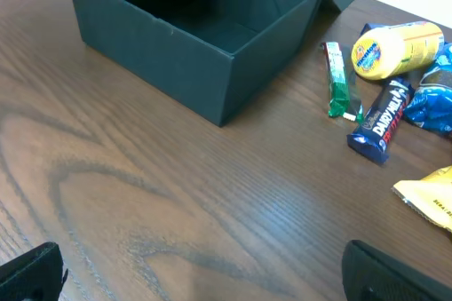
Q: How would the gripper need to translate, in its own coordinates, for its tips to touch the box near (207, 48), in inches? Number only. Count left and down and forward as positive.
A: [-0.2, -2.2, 6.5]
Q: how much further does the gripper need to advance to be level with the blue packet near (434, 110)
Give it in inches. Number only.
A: 8.1
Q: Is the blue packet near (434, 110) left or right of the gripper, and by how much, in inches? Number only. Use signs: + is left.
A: -9.1
